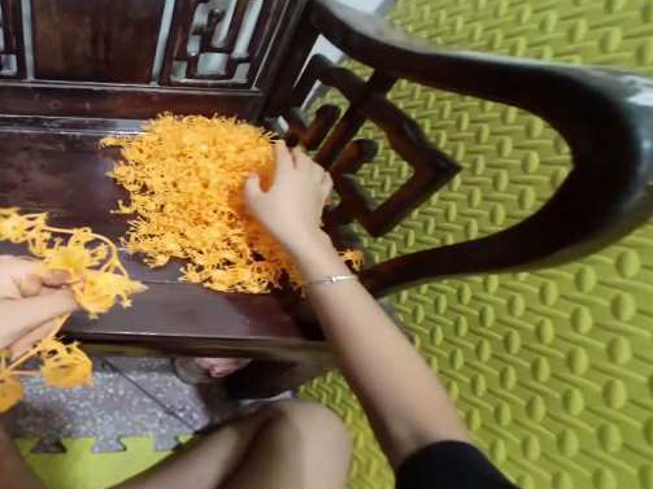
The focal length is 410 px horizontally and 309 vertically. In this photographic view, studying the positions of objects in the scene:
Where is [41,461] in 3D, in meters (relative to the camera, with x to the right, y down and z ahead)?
(-0.333, 0.388, 0.452)

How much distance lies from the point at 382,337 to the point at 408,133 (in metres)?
0.234

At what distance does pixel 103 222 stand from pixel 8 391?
307mm

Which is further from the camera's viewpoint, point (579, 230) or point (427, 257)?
point (427, 257)

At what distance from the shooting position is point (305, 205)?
42.6 centimetres

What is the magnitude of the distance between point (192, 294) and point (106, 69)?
17.82 inches

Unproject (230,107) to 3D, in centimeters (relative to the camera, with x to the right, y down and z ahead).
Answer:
(-12.9, -28.5, 66.2)

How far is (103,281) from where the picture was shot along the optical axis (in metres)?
0.188

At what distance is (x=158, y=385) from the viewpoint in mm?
627

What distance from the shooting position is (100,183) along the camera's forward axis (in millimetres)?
472

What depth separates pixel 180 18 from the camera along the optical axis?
517 millimetres

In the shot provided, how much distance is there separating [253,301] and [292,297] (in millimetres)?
45

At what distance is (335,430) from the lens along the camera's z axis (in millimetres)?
585

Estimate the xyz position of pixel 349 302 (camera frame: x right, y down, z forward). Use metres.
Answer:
(0.016, 0.061, 0.383)

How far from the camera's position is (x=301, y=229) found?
406mm

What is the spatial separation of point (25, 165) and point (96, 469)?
0.557 metres

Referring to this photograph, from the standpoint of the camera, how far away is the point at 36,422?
1.603ft

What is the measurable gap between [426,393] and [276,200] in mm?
221

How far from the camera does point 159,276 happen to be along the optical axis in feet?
1.331
